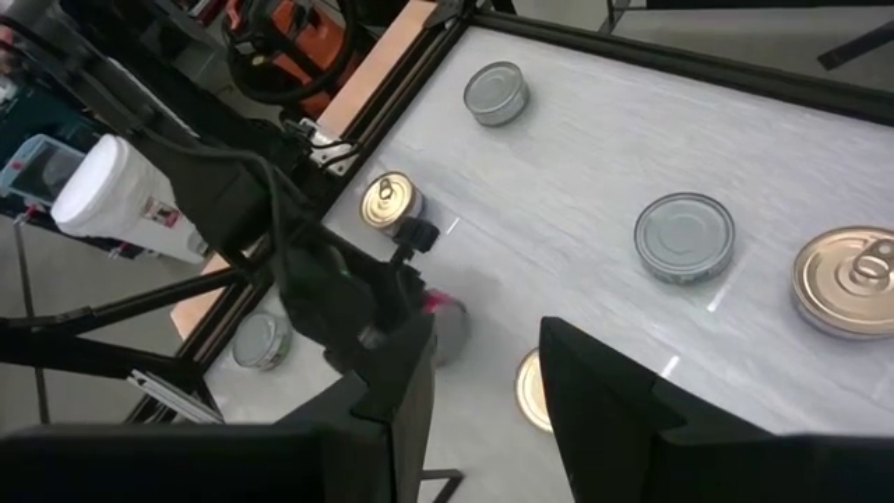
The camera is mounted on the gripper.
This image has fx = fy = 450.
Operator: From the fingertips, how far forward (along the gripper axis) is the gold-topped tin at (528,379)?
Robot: 26.5 cm ahead.
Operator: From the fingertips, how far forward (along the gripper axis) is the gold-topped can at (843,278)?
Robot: 22.4 cm ahead.
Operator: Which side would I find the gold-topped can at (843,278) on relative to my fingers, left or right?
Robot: Right, I think.
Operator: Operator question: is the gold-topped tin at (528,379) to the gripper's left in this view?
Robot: No.
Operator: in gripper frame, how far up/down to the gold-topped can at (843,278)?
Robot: Move 8.5 cm down.
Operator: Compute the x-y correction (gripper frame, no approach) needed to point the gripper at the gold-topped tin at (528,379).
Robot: Shift 6.4 cm right and 20.7 cm down.
